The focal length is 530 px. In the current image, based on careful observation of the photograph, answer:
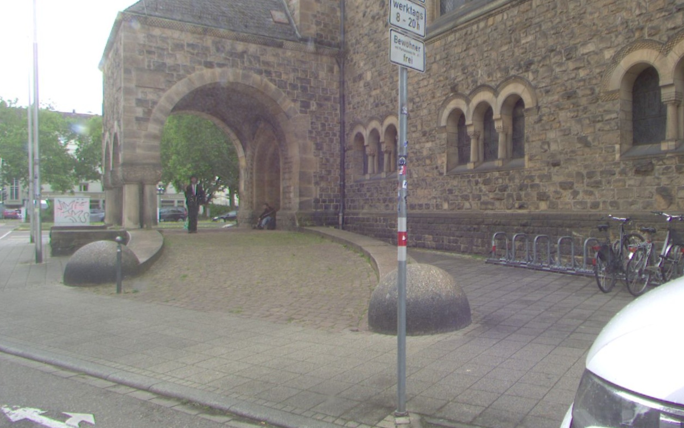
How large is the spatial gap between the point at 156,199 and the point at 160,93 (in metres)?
3.04

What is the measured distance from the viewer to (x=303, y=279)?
10093mm

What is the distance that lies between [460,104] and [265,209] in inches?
392

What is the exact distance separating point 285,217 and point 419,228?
6.26 metres

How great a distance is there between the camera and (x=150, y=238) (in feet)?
47.9

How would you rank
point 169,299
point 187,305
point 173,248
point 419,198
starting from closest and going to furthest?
point 187,305 < point 169,299 < point 173,248 < point 419,198

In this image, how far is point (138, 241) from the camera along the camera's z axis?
14.0m

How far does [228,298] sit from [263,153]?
14.8 metres

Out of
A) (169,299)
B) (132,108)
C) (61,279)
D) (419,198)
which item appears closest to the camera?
(169,299)

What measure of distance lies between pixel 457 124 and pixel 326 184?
631 centimetres

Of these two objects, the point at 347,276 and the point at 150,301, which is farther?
the point at 347,276

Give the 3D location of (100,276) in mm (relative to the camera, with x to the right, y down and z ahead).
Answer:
(-4385, 1090, 10443)

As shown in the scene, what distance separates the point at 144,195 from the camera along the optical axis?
56.4 feet

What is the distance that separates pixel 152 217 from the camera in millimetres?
16768

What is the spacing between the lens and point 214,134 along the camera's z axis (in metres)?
67.3

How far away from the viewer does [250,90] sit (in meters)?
18.6

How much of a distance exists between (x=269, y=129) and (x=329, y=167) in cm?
376

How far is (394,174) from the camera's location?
55.9 feet

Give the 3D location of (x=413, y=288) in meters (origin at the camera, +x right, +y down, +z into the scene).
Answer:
(0.84, 0.82, 6.14)

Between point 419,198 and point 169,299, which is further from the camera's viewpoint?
point 419,198

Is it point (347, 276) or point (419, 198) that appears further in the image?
point (419, 198)

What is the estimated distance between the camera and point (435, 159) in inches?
575

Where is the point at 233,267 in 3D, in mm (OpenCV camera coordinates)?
(-2249, 1079, 11616)
